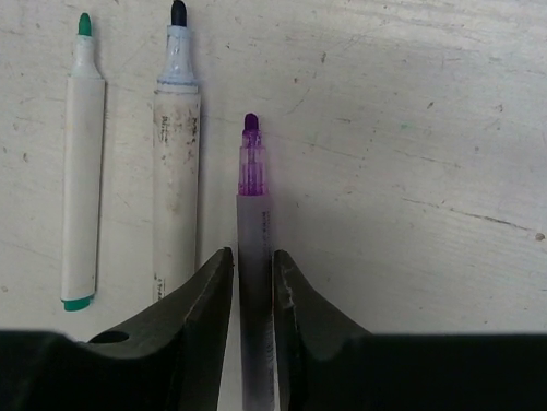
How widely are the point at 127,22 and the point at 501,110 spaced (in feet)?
0.394

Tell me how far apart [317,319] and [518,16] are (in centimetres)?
9.7

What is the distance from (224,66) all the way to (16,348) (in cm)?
11.8

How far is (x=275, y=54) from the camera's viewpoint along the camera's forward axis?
0.133 m

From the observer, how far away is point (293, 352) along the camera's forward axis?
7.2cm

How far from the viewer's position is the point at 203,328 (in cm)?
9.7

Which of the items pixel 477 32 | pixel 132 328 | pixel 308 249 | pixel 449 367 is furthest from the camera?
pixel 308 249

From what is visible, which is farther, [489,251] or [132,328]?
[489,251]

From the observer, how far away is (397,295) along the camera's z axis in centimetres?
14.6

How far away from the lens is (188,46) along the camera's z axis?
0.435 feet

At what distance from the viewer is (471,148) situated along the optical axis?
127 mm

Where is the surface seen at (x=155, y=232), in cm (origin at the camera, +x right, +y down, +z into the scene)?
(-4.1, 0.9, 14.8)

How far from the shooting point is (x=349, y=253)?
14.6 centimetres

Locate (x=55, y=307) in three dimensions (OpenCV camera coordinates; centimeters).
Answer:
(-9.6, 4.5, 18.6)

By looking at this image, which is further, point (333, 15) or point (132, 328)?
point (333, 15)

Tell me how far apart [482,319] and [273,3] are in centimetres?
12.1

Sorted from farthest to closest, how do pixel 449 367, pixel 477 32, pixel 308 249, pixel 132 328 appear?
pixel 308 249 → pixel 477 32 → pixel 132 328 → pixel 449 367

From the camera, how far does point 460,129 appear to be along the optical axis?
12.7 centimetres

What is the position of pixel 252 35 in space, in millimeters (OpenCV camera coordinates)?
(-6, -52, 133)

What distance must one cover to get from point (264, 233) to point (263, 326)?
0.105 feet

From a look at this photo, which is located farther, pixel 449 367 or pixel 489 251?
pixel 489 251

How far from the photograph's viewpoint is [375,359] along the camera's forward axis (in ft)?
0.109

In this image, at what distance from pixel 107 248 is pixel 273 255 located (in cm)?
6.9
